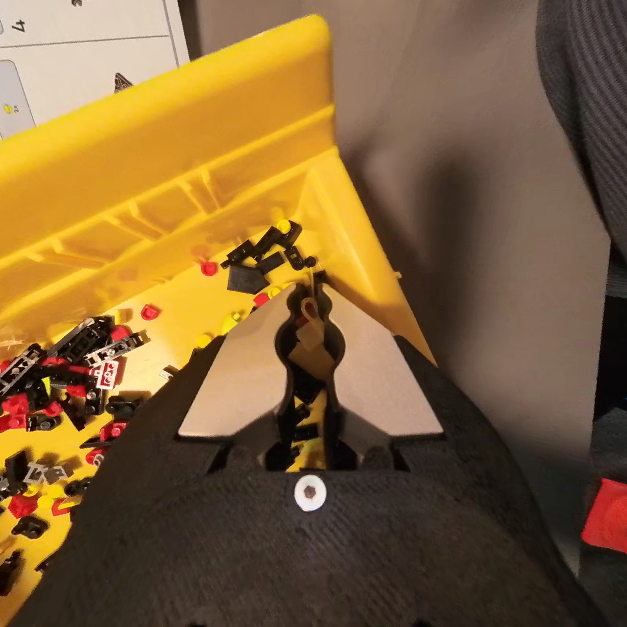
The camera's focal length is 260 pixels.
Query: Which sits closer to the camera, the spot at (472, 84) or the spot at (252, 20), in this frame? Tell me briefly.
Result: It's the spot at (252, 20).
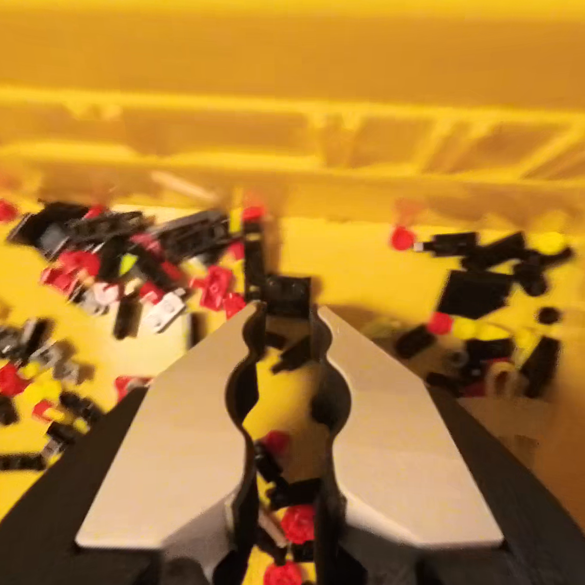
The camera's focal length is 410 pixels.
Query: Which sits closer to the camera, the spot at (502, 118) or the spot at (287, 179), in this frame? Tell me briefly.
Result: It's the spot at (502, 118).
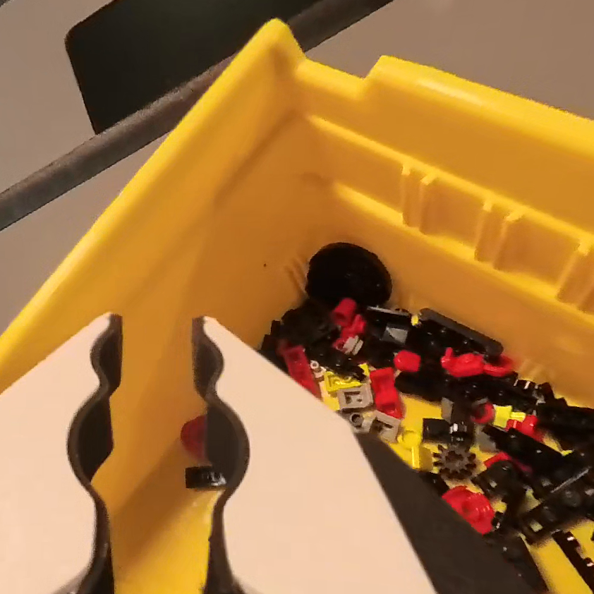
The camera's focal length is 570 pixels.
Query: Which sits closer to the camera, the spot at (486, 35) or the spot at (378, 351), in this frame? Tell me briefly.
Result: It's the spot at (378, 351).
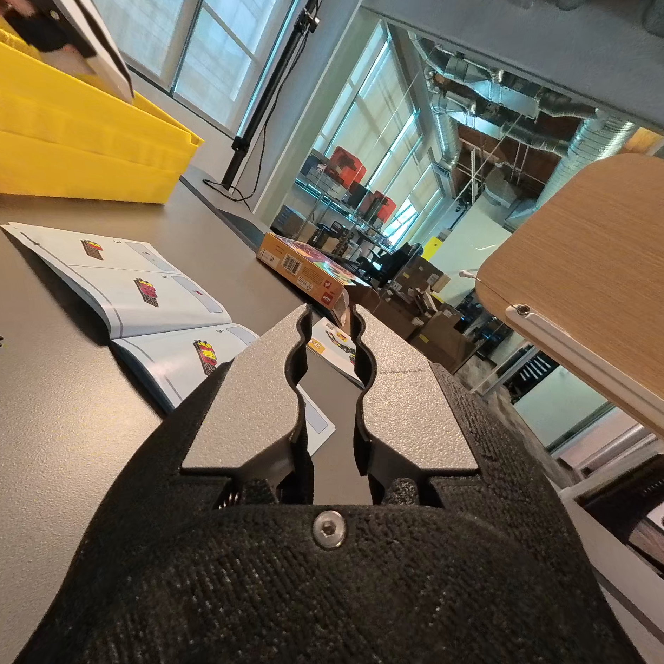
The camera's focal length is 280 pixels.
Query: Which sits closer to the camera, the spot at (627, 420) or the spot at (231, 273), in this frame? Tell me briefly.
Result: It's the spot at (231, 273).
